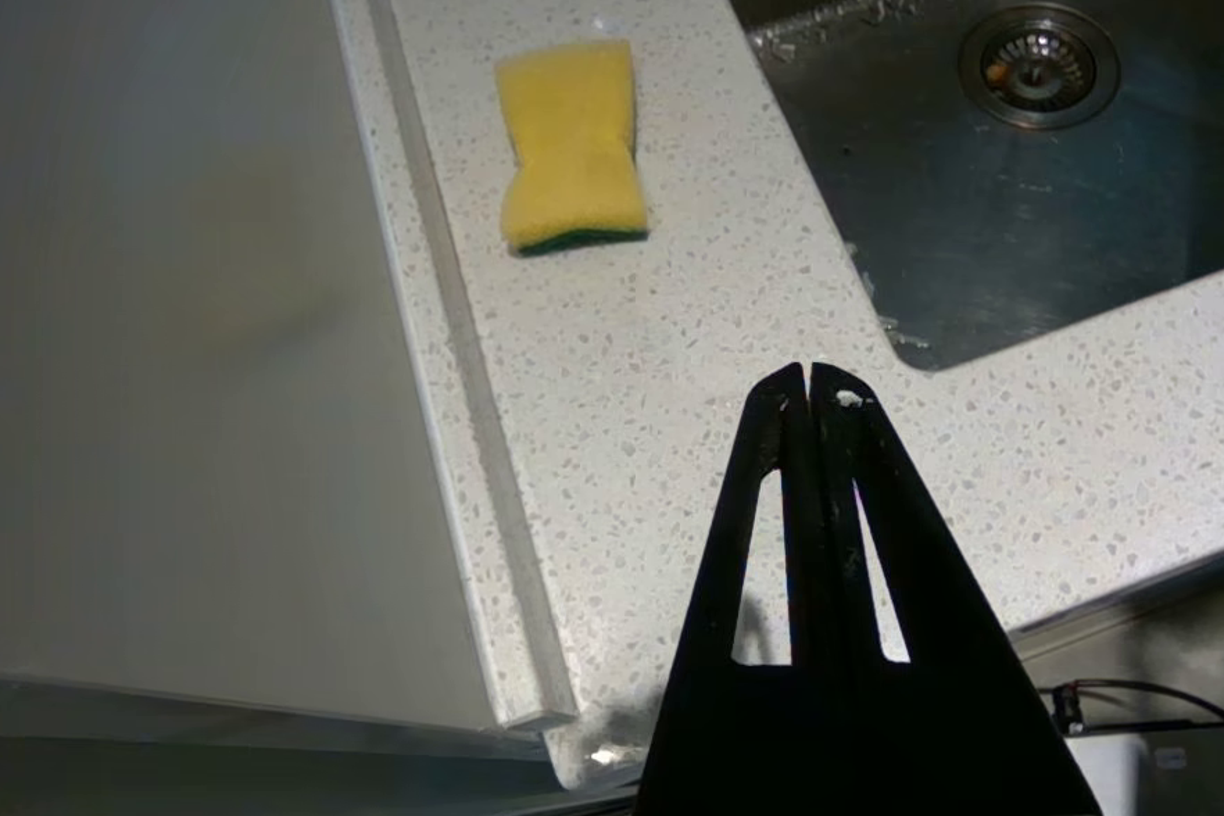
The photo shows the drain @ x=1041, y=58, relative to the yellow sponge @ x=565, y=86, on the right.
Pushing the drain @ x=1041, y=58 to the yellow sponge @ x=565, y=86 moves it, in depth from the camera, closer
